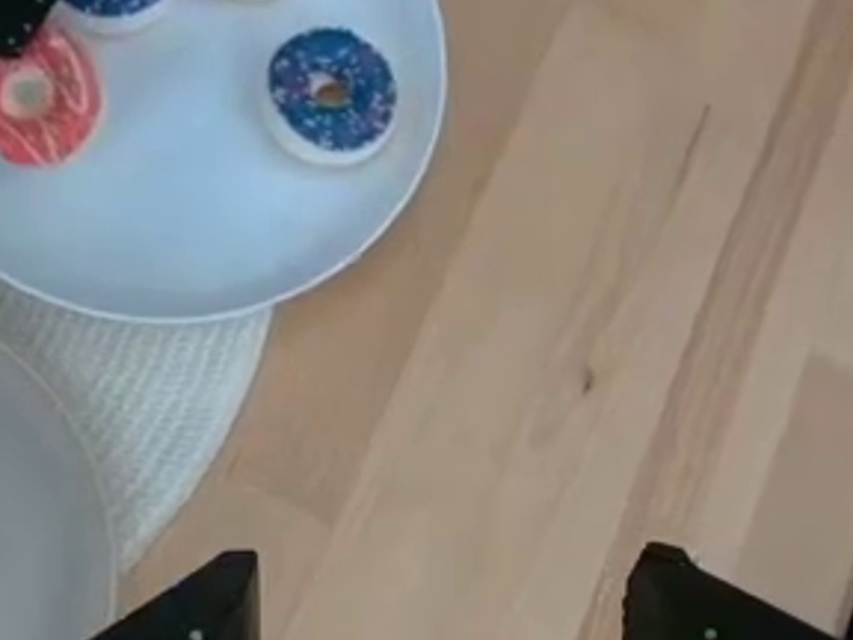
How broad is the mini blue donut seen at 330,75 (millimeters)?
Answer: About 44 millimeters, judging by the image.
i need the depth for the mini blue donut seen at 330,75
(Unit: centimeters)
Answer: 34.2 centimeters or so.
